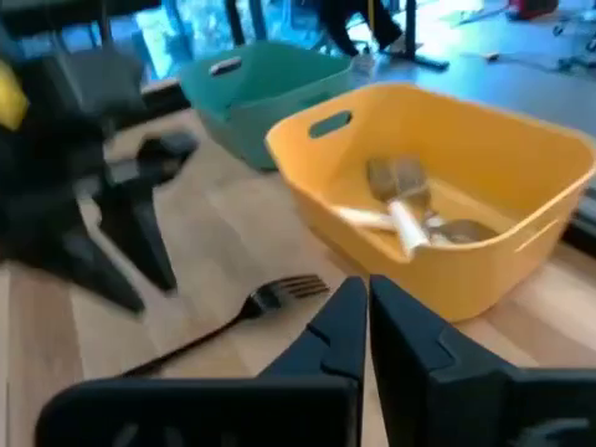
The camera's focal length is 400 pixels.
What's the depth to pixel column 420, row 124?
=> 34.0 cm
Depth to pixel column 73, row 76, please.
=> 19.4 cm
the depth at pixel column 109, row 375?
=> 25.8 cm
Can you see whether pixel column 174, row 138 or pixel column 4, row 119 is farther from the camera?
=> Pixel column 174, row 138
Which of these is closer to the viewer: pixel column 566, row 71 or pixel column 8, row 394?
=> Pixel column 8, row 394
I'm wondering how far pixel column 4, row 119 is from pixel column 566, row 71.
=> 310.7 cm
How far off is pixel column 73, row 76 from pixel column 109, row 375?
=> 17.6 cm
